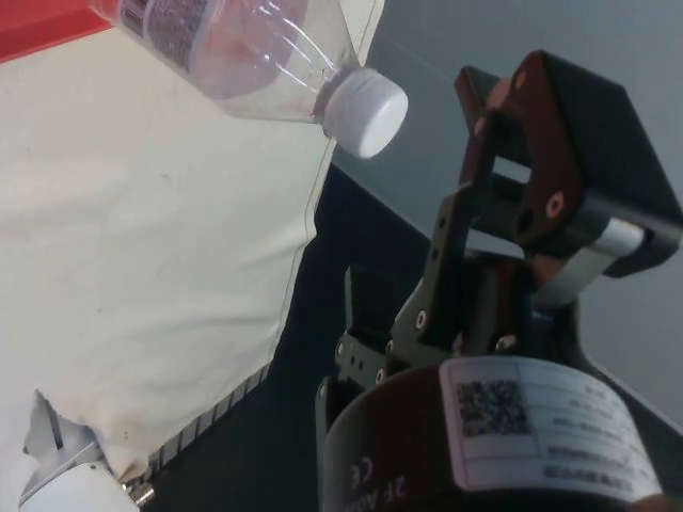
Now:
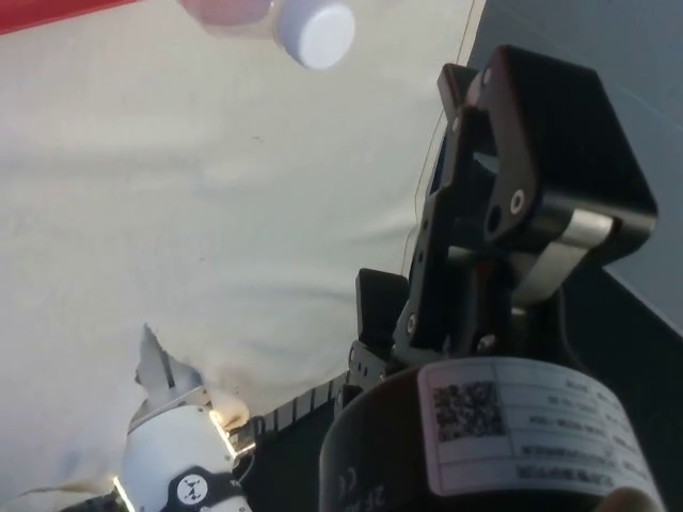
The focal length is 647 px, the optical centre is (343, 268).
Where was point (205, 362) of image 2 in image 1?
[97, 415]
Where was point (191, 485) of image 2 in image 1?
out of view
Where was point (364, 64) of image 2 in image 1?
hidden
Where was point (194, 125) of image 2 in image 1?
[103, 171]
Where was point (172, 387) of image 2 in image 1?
[60, 448]
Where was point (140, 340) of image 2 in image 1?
[31, 408]
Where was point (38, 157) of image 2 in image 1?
out of view
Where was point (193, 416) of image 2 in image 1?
[87, 475]
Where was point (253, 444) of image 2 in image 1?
[150, 490]
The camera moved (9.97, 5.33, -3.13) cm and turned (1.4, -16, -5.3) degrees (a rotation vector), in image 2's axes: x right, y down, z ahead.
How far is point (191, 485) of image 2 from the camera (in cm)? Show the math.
Match in image 1: out of view, so can't triangulate
Depth by eye ≈ 81.8 cm
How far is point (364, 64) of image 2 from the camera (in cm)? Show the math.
Match in image 1: hidden, so can't triangulate
Depth by eye ≈ 65.6 cm
